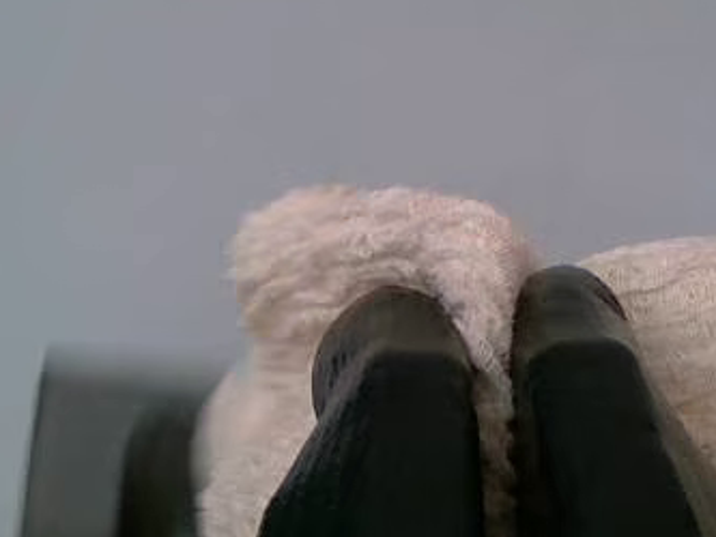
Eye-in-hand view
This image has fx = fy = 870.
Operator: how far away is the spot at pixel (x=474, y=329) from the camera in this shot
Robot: around 79 mm
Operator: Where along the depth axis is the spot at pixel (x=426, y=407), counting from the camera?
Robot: around 66 mm
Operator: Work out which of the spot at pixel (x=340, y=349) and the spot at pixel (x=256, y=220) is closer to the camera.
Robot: the spot at pixel (x=340, y=349)
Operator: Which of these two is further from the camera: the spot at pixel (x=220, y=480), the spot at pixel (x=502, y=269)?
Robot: the spot at pixel (x=220, y=480)
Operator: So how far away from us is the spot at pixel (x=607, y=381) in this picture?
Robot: around 67 mm
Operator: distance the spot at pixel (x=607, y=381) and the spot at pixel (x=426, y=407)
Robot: around 14 mm
